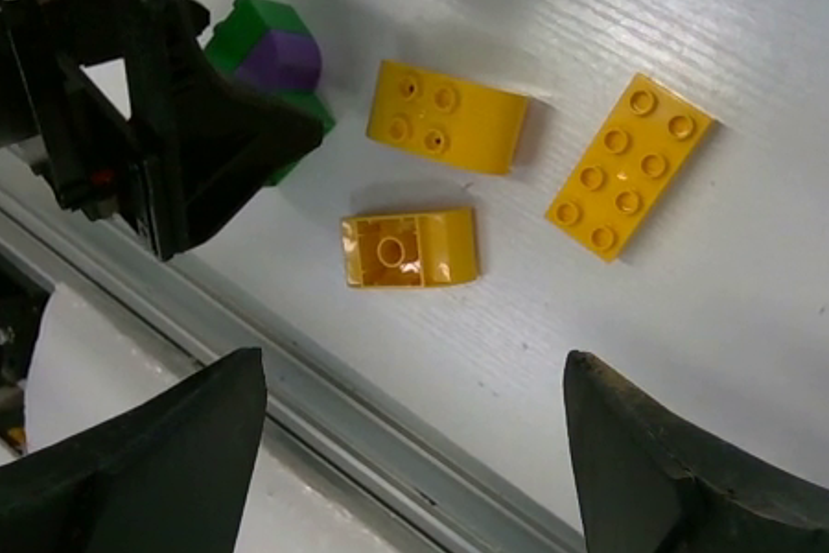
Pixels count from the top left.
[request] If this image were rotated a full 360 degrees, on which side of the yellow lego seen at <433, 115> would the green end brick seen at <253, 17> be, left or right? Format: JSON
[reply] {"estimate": "left"}
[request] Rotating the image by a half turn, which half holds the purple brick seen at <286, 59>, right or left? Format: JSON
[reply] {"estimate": "right"}
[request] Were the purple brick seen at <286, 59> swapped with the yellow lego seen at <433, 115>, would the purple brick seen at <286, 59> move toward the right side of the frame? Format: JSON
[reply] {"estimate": "yes"}
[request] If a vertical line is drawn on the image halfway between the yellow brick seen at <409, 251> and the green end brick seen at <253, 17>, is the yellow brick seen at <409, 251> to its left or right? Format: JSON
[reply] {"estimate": "right"}
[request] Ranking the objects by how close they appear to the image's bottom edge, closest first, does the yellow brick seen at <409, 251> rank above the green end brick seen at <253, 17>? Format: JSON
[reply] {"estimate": "yes"}
